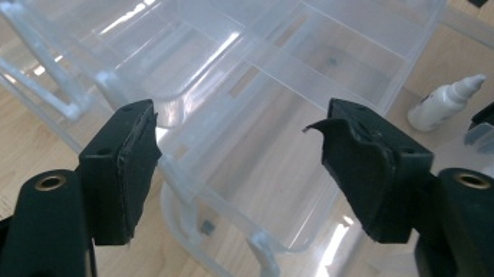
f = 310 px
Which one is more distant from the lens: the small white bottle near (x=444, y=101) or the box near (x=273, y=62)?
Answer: The box.
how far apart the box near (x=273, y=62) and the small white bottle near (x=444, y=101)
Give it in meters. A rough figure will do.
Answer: 0.18m.
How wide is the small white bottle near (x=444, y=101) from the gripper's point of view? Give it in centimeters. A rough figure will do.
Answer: 3cm.
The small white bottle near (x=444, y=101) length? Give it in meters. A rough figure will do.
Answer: 0.08m.
